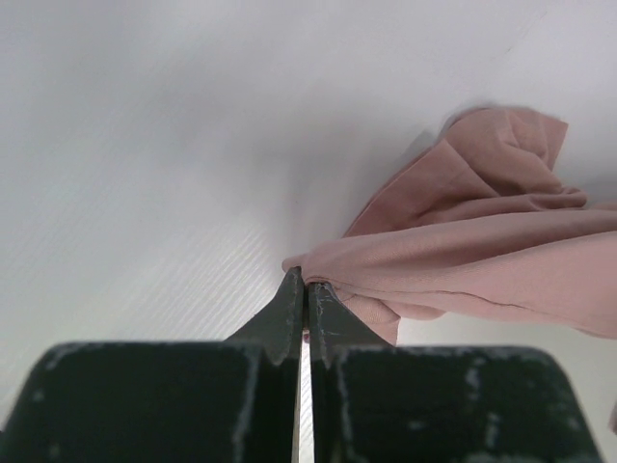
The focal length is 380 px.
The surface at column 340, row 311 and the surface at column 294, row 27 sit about 222 millimetres from each other.
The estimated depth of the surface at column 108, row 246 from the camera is 243 millimetres.
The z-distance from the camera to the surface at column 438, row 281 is 218 millimetres.
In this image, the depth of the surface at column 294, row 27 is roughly 253 millimetres.
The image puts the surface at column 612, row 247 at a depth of 240 millimetres.
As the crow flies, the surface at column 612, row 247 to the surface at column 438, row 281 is 127 millimetres.
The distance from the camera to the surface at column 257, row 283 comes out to 259 millimetres.
